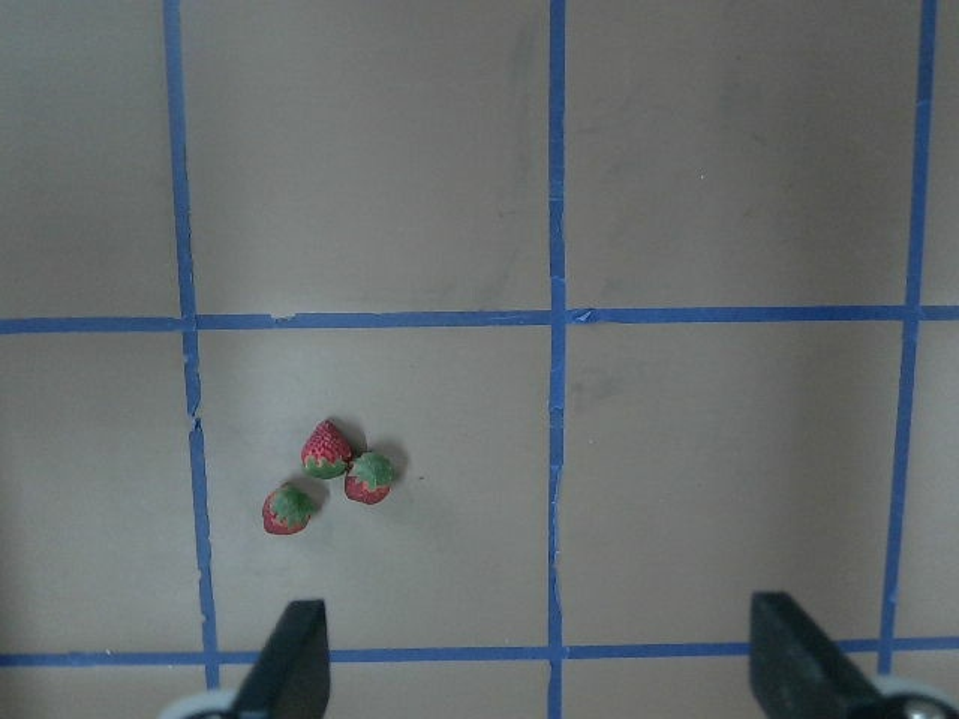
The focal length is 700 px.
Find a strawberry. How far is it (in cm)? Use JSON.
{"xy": [327, 453], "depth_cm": 44.5}
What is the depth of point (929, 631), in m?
0.494
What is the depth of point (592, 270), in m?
0.458
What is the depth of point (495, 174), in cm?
44.9
